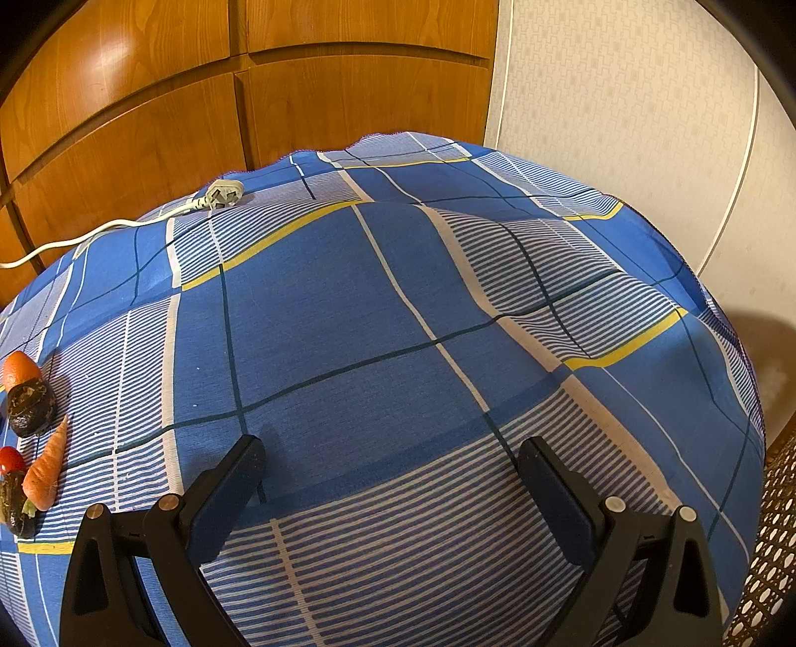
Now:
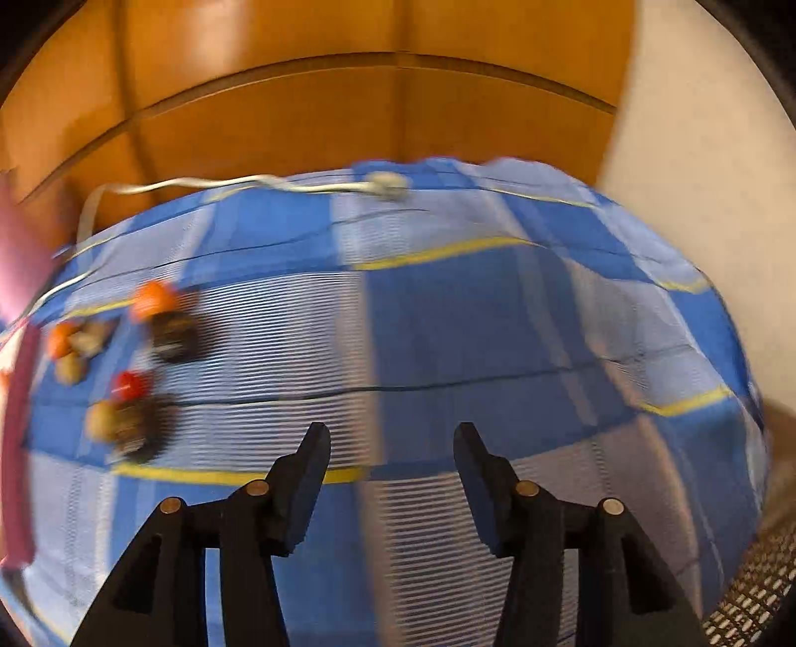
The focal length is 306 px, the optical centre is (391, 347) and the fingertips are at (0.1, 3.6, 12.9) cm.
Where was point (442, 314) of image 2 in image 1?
[263, 313]
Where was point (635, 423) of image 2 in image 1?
[562, 388]
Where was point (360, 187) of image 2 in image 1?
[197, 204]
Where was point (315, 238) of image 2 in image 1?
[149, 269]
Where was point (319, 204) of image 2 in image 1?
[158, 232]
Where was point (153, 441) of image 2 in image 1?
[29, 516]
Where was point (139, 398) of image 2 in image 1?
[8, 475]
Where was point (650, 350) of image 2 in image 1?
[562, 290]
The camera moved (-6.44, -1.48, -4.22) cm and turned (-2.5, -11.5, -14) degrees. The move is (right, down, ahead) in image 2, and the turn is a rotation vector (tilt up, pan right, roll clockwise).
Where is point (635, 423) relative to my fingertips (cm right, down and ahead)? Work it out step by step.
Match in image 1: (562, 388)
Lens distortion: too large to triangulate
Depth by eye ≈ 14.4 cm
Right of the camera ≈ 15.5 cm
Down from the camera ≈ 4.9 cm
From the fingertips = (right, down, depth) - fingertips = (15.5, 4.9, 14.4) - (0.1, 3.6, 12.9) = (15.4, 1.3, 1.5) cm
Would closing now pinch that exact spot? no
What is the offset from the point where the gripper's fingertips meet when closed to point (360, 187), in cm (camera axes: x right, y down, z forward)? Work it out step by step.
Match in image 1: (197, 204)
Lens distortion: too large to triangulate
Depth by eye ≈ 29.1 cm
Right of the camera ≈ -3.3 cm
Down from the camera ≈ -16.9 cm
From the fingertips = (right, down, depth) - fingertips = (-3.3, -16.9, 29.1) - (0.1, 3.6, 12.9) = (-3.4, -20.5, 16.2) cm
Would closing now pinch that exact spot? no
